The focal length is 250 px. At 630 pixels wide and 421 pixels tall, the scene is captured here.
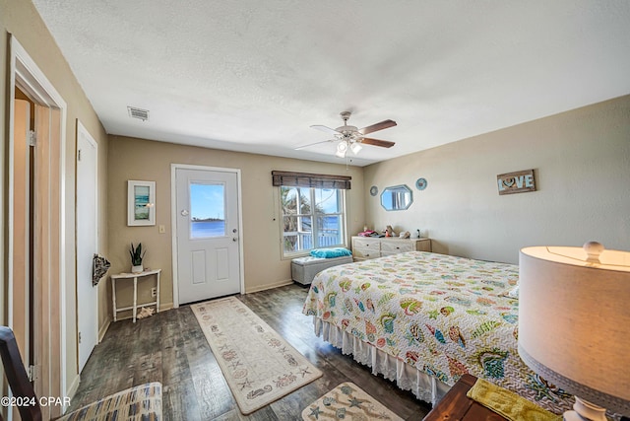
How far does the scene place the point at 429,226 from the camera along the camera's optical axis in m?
4.41

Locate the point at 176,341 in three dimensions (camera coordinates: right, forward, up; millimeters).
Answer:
(-1434, 2561, -1357)

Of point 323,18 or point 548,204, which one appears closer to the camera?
point 323,18

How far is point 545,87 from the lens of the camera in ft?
7.58

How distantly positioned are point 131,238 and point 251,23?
3089mm

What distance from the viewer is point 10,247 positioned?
1.07 metres

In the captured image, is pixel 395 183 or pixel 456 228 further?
pixel 395 183

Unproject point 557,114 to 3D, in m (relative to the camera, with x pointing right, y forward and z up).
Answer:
(2.93, 2.98, 1.15)

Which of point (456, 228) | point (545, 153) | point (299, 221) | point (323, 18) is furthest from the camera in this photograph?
point (299, 221)

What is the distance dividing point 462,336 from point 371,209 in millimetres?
4276

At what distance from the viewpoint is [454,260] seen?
288 cm

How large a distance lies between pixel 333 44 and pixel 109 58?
1.57 metres

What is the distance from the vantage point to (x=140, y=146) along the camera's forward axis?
3.37 meters

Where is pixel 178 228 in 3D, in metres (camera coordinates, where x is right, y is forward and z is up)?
(-1.97, 3.58, -0.26)

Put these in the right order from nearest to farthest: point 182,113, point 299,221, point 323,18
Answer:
point 323,18 → point 182,113 → point 299,221

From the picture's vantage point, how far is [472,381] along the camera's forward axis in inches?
43.2

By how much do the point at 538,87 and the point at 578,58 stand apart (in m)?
0.43

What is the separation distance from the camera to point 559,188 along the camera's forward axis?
3.01 meters

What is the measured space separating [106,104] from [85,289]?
1725mm

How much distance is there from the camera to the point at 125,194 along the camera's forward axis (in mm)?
3240

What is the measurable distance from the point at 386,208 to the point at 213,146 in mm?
3528

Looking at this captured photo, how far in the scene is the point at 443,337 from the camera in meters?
1.49

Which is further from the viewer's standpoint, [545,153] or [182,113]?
[545,153]
